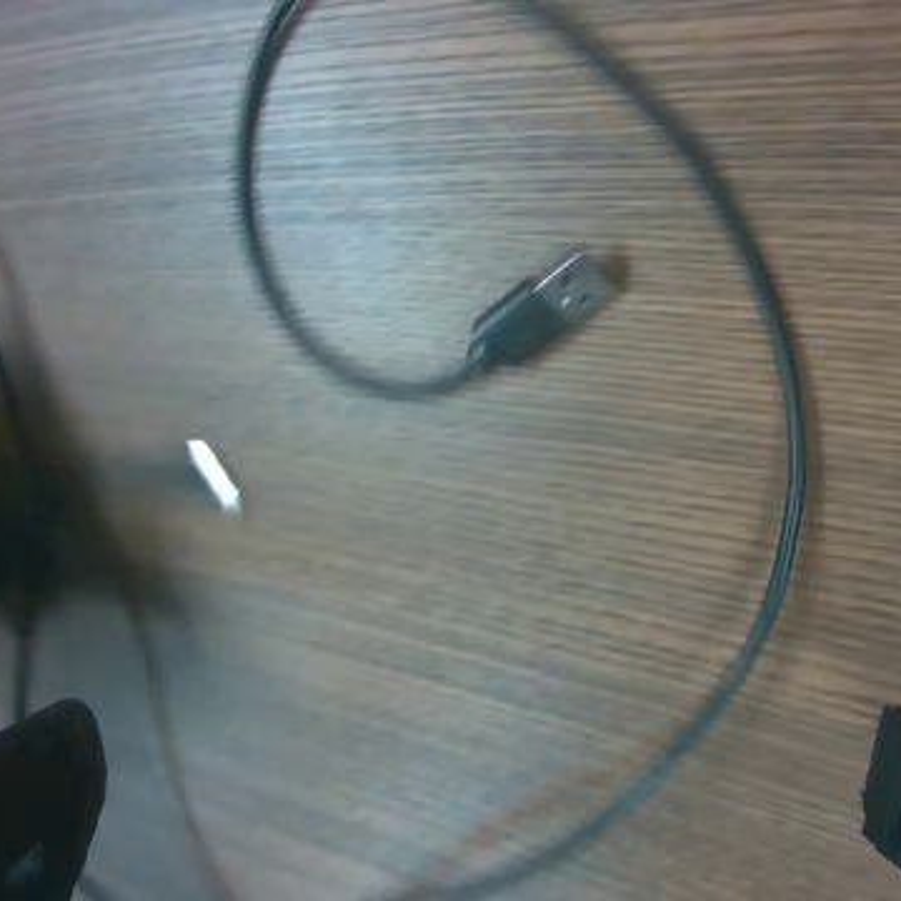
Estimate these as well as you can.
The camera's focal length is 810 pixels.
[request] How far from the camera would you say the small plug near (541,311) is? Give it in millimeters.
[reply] 184 mm
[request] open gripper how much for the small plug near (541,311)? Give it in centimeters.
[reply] 1.5 cm
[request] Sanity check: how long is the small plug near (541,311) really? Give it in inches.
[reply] 1.5 in
